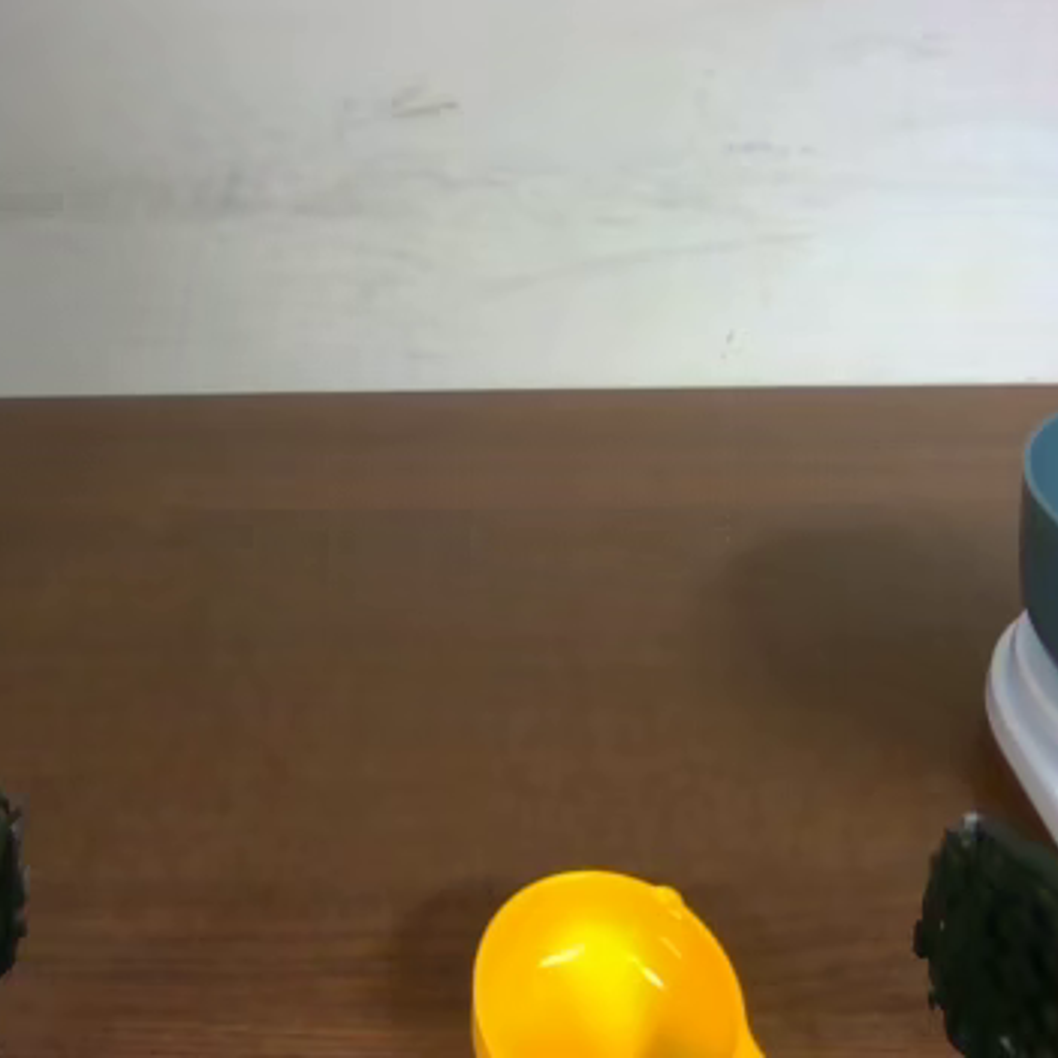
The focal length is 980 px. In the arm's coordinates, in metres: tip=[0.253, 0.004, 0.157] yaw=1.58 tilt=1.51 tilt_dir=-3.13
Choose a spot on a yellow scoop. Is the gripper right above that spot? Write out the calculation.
Yellow scoop: at (604, 978)
Where the gripper would land: below the picture
Error right in the picture ≈ 0.025 m
Error up in the picture ≈ 0.099 m
Picture right, in the arm's axes = (cos(yaw), sin(yaw)) = (cos(1.58), sin(1.58)) = (-0.009, 1.000)
Picture up, in the arm's axes = (-sin(yaw), cos(yaw)) = (-1.000, -0.009)
Move = error right × picture right + error up × picture up = 0.025 × (-0.009, 1.000) + 0.099 × (-1.000, -0.009) = (-0.099, 0.024) m
New position = tip + move = (0.253, 0.004) + (-0.099, 0.024) = (0.154, 0.028) m
Distance to move = √((-0.099)² + 0.024²) = 0.102 m
Lined up (within 0.02 m)? 0.102 ≥ 0.02, so no
